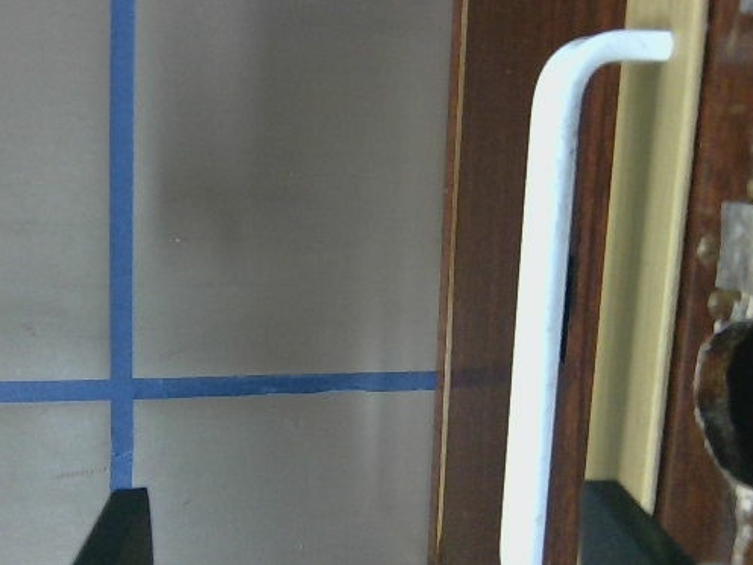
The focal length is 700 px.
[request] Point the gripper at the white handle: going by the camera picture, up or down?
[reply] up
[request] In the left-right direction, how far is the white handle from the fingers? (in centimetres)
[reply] right: 5.1 cm
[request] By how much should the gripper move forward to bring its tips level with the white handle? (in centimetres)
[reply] roughly 3.1 cm
